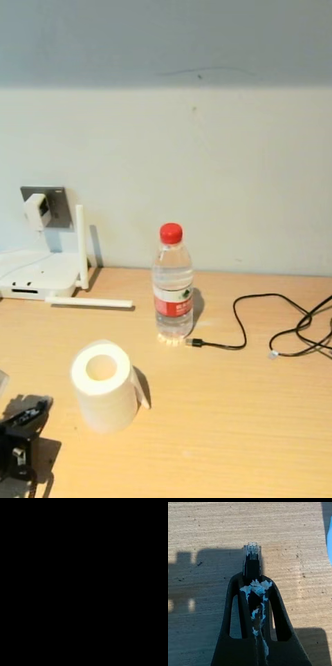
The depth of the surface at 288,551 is 14.7 cm.
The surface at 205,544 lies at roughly 14.1 cm from the camera.
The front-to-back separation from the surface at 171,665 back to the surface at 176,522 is 3.3 cm.
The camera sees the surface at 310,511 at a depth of 16.1 cm.
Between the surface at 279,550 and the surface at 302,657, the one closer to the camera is the surface at 302,657.
